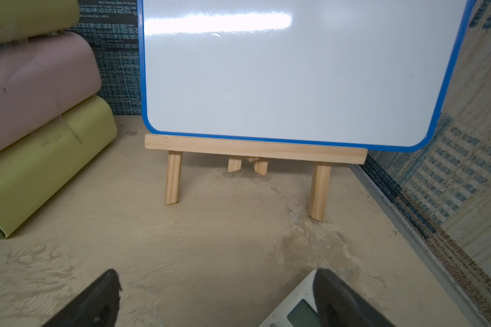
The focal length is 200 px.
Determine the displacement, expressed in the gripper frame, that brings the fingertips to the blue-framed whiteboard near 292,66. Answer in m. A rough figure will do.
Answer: 0.07 meters right, 0.08 meters up and 0.16 meters forward
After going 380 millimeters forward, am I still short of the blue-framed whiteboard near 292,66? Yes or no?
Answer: No
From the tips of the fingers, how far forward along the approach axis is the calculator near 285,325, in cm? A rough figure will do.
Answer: Roughly 3 centimeters
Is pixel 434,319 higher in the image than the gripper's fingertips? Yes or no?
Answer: No
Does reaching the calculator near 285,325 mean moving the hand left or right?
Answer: Right
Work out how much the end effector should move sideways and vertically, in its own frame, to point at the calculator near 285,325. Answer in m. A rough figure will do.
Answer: 0.05 meters right and 0.09 meters down
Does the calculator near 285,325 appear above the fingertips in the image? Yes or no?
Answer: No
